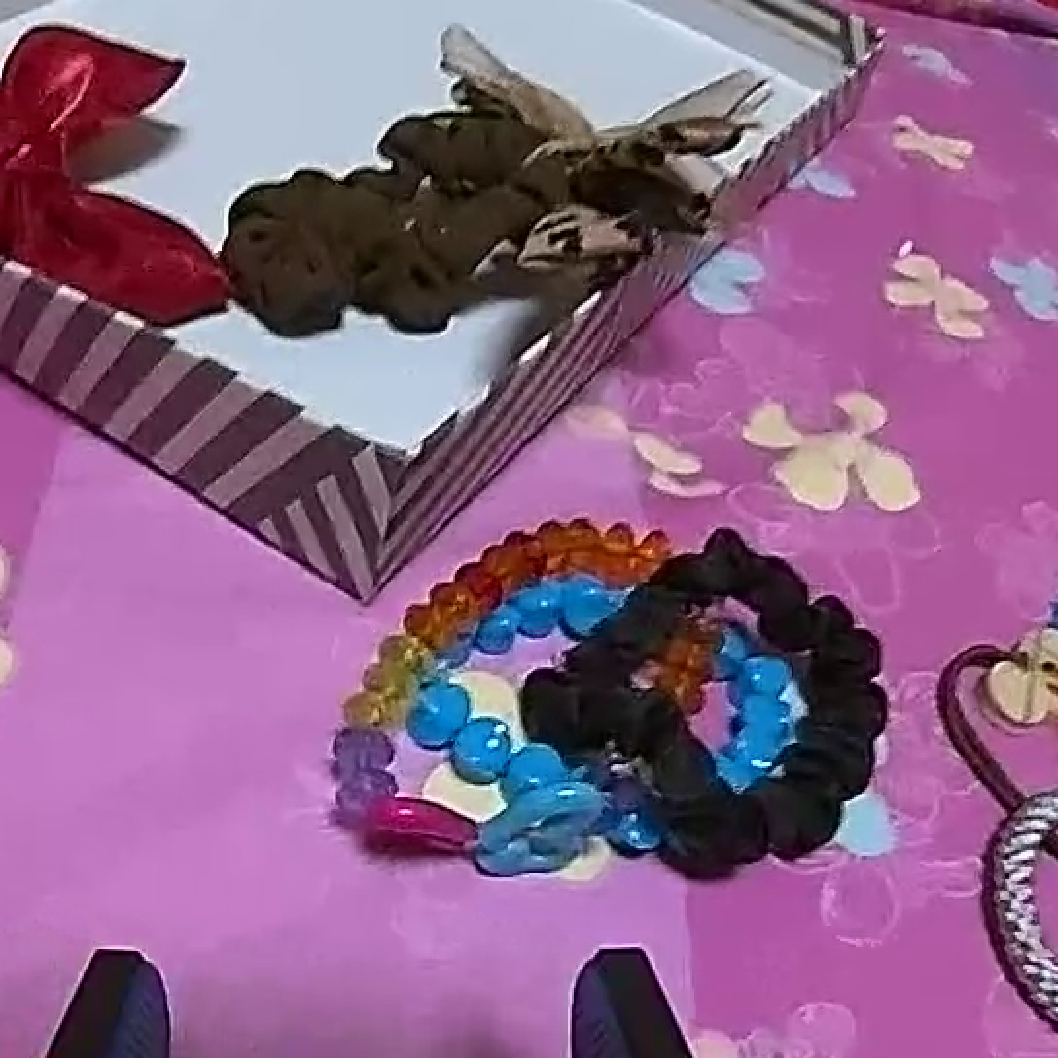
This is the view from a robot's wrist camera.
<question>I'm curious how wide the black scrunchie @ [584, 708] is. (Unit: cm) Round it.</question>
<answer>5 centimetres</answer>
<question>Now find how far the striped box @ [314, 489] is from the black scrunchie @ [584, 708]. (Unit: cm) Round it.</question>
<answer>6 centimetres</answer>
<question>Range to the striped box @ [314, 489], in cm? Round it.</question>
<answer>20 centimetres</answer>
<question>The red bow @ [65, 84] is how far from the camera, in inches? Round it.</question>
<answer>10 inches</answer>
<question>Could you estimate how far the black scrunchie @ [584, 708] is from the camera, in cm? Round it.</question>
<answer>18 centimetres</answer>
